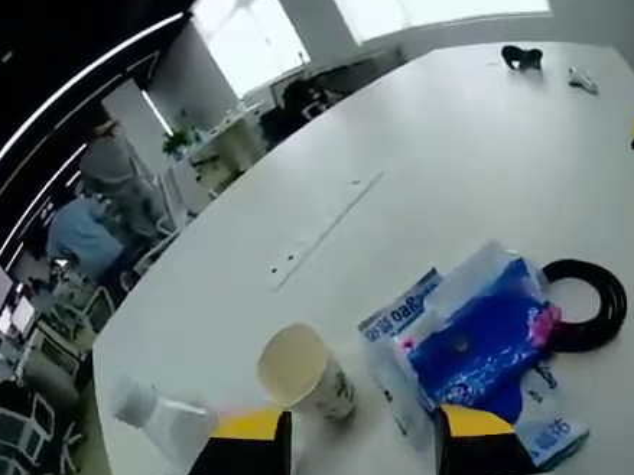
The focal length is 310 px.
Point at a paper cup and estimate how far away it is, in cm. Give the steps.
Position in the image: (302, 377)
Opposite edges: (274, 336), (330, 419)
Apparent size = √((330 - 274)² + (419 - 336)²) = 100 px
Actual size ≈ 8.7 cm
Distance = focal length · actual size / apparent size = 310 · 8.7 / 100 = 27.0 cm
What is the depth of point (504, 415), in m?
0.201
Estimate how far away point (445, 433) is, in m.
0.083
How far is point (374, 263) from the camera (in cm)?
39.3
